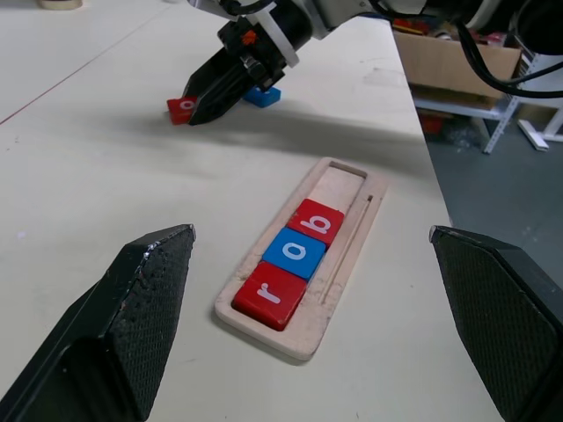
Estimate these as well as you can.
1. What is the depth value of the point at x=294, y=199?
around 259 mm
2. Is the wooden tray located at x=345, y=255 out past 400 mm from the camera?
no
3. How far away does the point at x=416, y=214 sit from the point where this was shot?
around 266 mm
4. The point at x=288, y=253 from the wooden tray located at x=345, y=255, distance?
around 39 mm
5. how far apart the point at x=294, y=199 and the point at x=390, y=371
around 132 mm
